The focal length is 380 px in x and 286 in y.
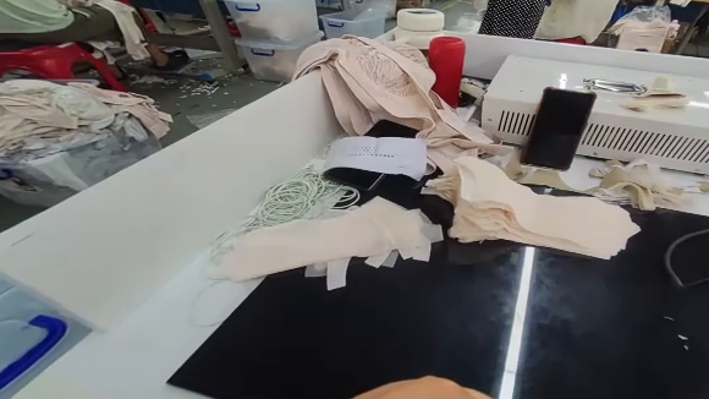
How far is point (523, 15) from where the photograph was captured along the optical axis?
196.5 cm

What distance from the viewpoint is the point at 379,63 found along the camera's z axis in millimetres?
548

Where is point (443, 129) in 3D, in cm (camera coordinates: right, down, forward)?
(13.6, -14.1, 55.4)

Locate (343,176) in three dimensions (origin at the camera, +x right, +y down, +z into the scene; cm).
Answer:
(-1.2, -4.3, 53.0)

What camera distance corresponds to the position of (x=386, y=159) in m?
0.525

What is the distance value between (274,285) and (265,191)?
180 mm

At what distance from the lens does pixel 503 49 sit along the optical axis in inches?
27.97

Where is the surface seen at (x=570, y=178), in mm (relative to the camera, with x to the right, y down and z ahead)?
(323, -42, 513)

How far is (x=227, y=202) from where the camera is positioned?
494 mm

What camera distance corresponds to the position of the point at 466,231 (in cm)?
41.0

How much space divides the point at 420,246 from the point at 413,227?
0.096 ft

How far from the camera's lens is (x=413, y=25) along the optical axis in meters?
0.674

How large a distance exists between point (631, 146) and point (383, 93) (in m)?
0.392

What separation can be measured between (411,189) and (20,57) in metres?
2.197

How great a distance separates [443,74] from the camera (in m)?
0.641

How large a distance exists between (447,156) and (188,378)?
413mm

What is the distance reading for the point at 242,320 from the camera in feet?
1.281
